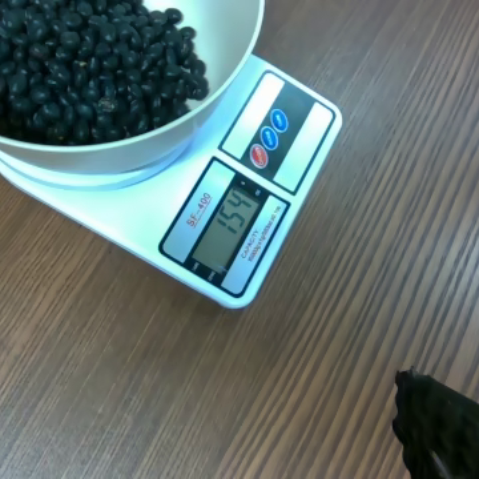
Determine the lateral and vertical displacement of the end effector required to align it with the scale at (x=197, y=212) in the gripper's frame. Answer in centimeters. Left: 0.3 cm, down: 2.4 cm.
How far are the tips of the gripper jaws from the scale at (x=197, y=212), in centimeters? 16.6 cm.
